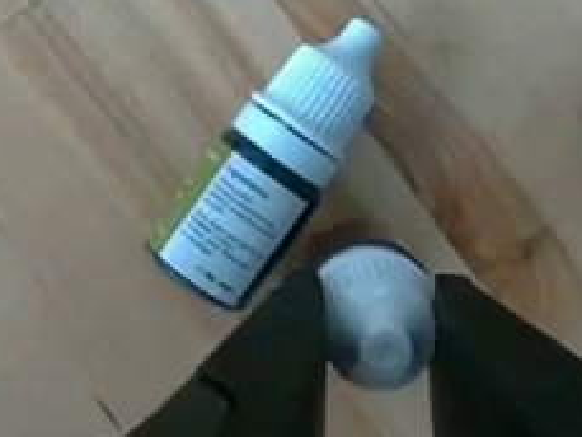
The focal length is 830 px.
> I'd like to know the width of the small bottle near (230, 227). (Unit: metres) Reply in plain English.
The estimated width of the small bottle near (230, 227) is 0.017 metres.
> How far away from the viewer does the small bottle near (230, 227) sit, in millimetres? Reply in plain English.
Measured from the camera, the small bottle near (230, 227) is 125 millimetres away.
